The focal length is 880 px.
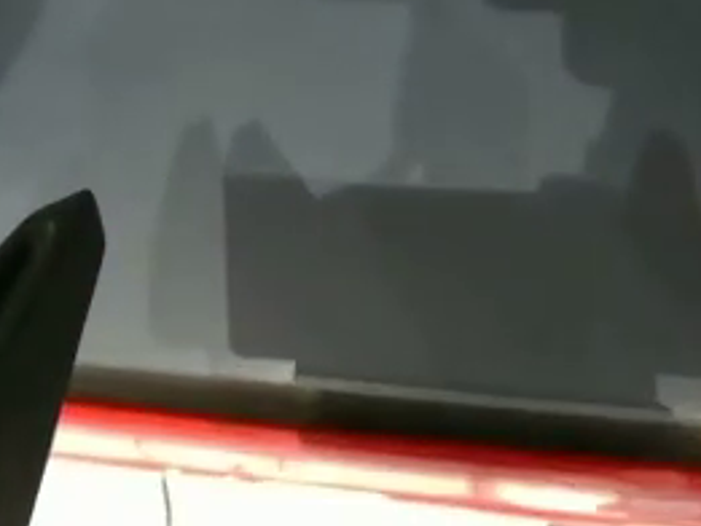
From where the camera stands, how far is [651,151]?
0.169m

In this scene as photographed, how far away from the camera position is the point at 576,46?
0.172 m

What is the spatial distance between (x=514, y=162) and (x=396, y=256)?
0.030 metres

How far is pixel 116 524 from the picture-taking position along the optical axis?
1123 mm

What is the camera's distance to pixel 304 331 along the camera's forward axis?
179 millimetres

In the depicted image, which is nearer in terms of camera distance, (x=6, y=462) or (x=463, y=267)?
(x=6, y=462)

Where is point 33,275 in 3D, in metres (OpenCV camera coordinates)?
(-0.039, 0.002, 0.110)

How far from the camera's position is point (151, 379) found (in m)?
0.185

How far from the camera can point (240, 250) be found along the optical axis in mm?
182

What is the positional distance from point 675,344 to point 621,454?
24 millimetres

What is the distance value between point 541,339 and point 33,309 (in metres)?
0.100

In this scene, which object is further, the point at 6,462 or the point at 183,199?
the point at 183,199

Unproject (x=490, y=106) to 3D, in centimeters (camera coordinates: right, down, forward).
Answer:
(2.8, -3.1, 17.4)

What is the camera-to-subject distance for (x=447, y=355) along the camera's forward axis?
0.175 meters

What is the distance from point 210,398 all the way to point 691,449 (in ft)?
0.318

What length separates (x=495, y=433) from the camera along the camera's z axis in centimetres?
17.5

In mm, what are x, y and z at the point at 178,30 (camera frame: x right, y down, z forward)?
(-36, -49, 186)

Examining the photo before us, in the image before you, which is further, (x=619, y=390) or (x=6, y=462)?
(x=619, y=390)

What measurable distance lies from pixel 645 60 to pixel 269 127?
76mm

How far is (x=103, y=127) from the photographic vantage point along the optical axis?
7.39 inches

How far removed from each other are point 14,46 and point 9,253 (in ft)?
0.315
